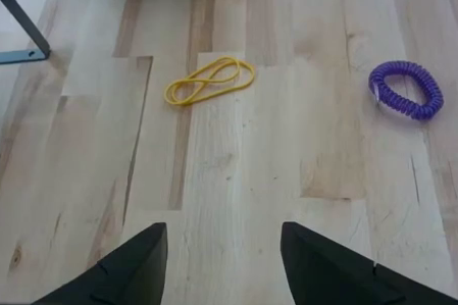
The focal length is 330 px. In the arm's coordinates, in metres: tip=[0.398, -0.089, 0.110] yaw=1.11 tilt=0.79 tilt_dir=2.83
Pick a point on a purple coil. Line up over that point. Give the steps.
Purple coil: at (395, 67)
Where the gripper would land: (239, 281)
Error right in the image ≈ 0.131 m
Error up in the image ≈ 0.156 m
Image right, in the arm's axes = (cos(yaw), sin(yaw)) = (cos(1.11), sin(1.11)) = (0.445, 0.896)
Image up, in the arm's axes = (-sin(yaw), cos(yaw)) = (-0.896, 0.445)
Move = error right × image right + error up × image up = 0.131 × (0.445, 0.896) + 0.156 × (-0.896, 0.445) = (-0.081, 0.187) m
Goal = tip + move = (0.398, -0.089) + (-0.081, 0.187) = (0.317, 0.098) m
Length of the move = √((-0.081)² + 0.187²) = 0.204 m
Lined up already (within 0.02 m)? 0.204 ≥ 0.02, so no
